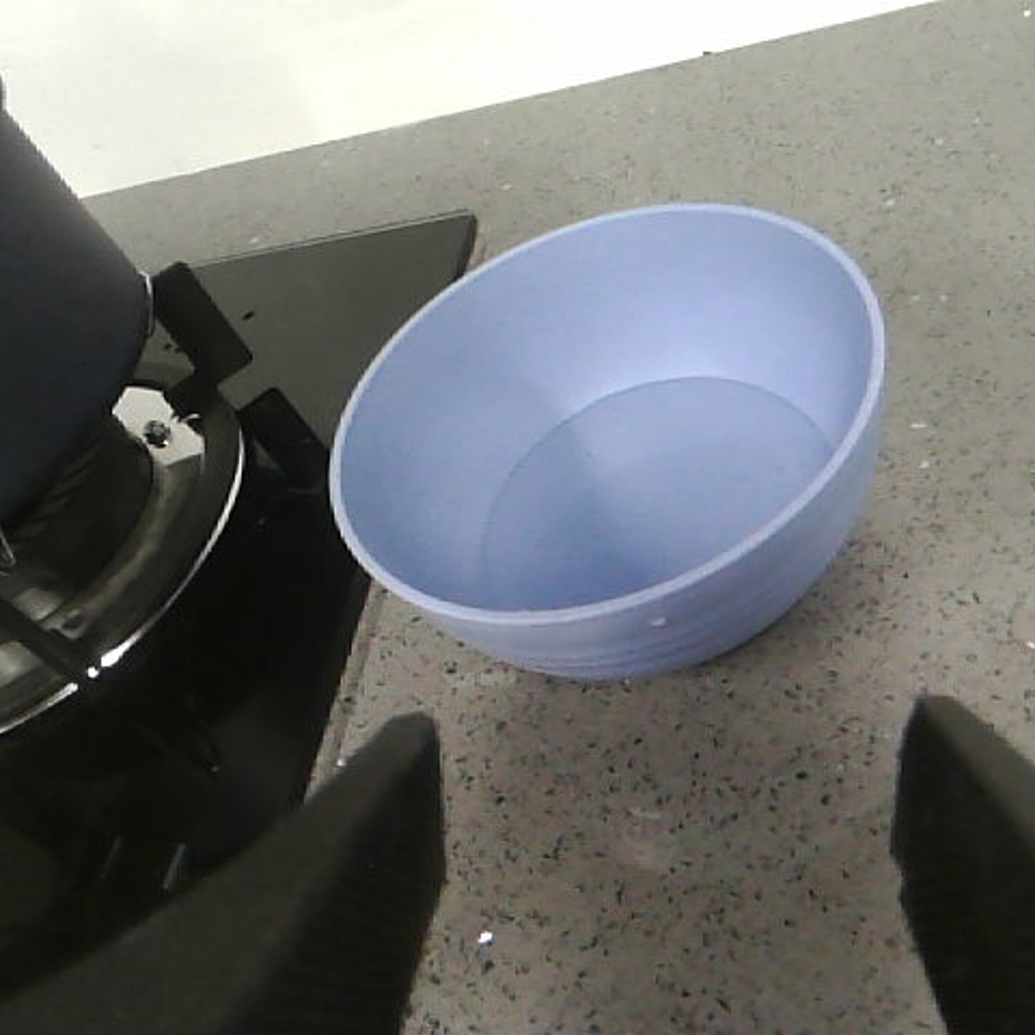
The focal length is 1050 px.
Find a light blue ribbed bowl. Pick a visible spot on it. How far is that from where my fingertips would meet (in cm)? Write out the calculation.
Where the fingertips would meet: at (682, 781), depth ≈ 11.7 cm
Light blue ribbed bowl: at (604, 458), depth ≈ 34.1 cm
Forward = object depth − fingertip depth = 34.1 − 11.7 = 22.4 cm
Right of the fingertips ≈ -2.4 cm
Down from the fingertips ≈ -4.4 cm
Straight-line distance = √(forward² + right² + down²) = √(22.4² + (-2.4)² + (-4.4)²) = 23.0 cm
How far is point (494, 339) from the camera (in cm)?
32.9
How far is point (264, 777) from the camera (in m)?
0.309
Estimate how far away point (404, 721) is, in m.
0.106
